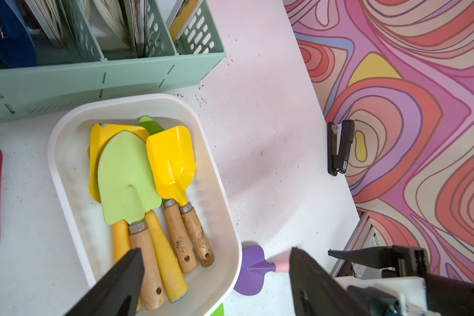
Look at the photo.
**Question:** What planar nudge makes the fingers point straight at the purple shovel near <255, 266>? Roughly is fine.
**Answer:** right: 3 inches, down: 10 inches

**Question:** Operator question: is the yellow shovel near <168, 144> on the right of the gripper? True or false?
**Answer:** false

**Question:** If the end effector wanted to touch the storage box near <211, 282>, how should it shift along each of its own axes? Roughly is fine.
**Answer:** left: 0 inches, down: 7 inches, forward: 4 inches

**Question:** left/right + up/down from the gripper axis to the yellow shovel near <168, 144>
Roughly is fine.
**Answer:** left: 2 inches, down: 1 inch

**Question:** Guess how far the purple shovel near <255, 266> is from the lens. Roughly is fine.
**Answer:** around 14 inches

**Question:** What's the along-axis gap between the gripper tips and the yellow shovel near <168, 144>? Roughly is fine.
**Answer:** around 7 inches

